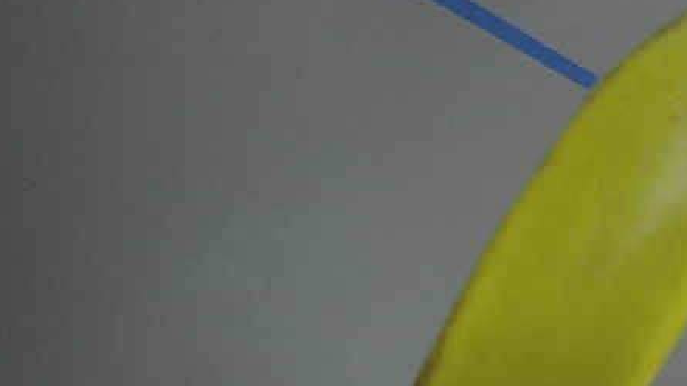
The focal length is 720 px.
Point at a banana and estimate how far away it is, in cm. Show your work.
Location: (610, 248)
Opposite edges: (481, 261), (668, 354)
Size in pixels = √((668 - 481)² + (354 - 261)²) = 209 px
True size ≈ 3.2 cm
Depth = focal length · true size / size in pixels = 720 · 3.2 / 209 = 11.0 cm
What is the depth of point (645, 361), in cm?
10.8
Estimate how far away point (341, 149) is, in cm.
36.8
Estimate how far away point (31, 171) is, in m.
0.296
